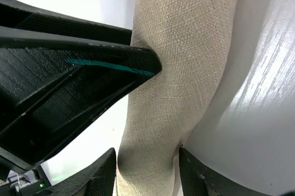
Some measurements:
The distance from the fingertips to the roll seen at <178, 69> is 6.8 cm.
